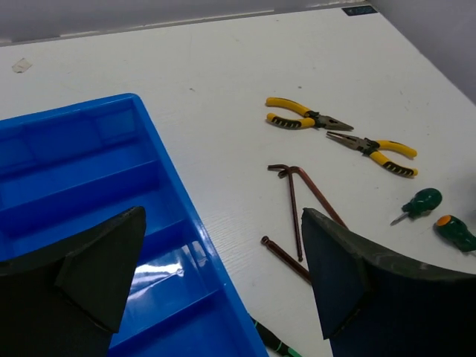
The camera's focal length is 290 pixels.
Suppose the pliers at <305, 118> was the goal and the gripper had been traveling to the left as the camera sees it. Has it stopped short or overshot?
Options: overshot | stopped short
overshot
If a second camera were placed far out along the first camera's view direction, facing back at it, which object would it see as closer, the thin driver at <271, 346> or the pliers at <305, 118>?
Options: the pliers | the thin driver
the pliers
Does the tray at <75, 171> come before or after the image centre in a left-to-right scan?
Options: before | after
before
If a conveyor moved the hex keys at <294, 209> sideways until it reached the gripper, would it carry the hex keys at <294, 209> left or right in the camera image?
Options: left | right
left
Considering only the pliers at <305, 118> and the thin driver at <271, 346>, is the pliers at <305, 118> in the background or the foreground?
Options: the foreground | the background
the background
